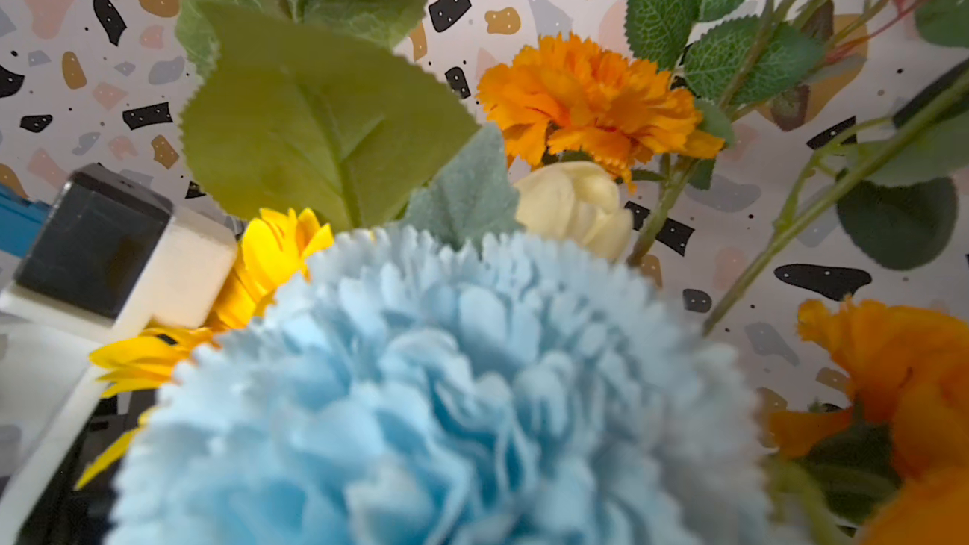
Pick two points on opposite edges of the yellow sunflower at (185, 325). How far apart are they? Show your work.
Real size ≈ 7.1 cm
Opposite edges: (103, 395), (316, 217)
Size in pixels = √((316 - 103)² + (395 - 217)²) = 278 px
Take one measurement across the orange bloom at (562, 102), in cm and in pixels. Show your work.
Real size ≈ 6.9 cm
Opposite edges: (479, 91), (700, 122)
Size in pixels = √((700 - 479)² + (122 - 91)²) = 223 px
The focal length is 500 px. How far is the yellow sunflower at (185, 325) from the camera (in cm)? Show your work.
Depth = focal length × real size / size in pixels = 500 × 7.1 / 278 = 12.8 cm
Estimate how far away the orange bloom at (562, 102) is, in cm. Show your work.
Depth = focal length × real size / size in pixels = 500 × 6.9 / 223 = 15.5 cm
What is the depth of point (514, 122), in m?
0.161
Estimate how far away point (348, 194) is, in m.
0.117
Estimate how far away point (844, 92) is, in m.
0.293
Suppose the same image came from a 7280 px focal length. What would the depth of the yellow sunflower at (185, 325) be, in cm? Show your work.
Depth = focal length × real size / size in pixels = 7280 × 7.1 / 278 = 185.9 cm
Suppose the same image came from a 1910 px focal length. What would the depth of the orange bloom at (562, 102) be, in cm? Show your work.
Depth = focal length × real size / size in pixels = 1910 × 6.9 / 223 = 59.1 cm
